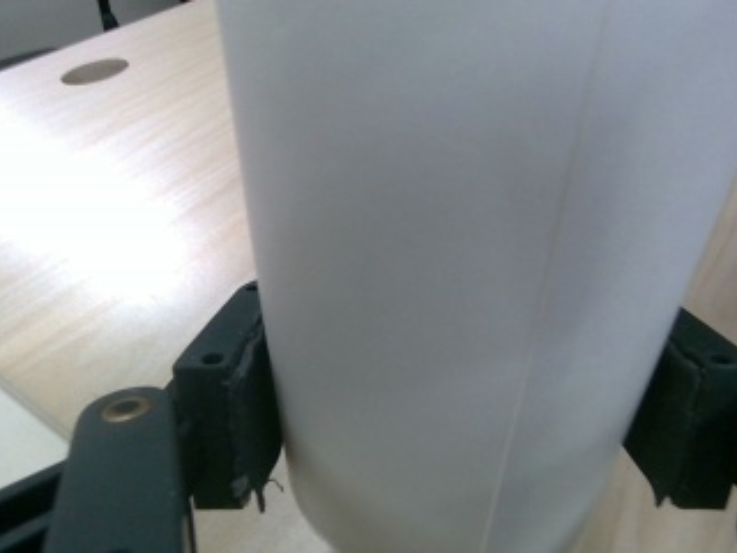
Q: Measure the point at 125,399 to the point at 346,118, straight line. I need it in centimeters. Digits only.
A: 5.1
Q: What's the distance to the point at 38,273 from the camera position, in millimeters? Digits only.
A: 222
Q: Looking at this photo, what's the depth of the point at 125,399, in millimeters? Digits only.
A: 69
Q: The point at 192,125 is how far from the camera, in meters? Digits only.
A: 0.306
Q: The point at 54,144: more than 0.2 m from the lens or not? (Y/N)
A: Y
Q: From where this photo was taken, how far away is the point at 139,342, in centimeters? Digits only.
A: 18.6
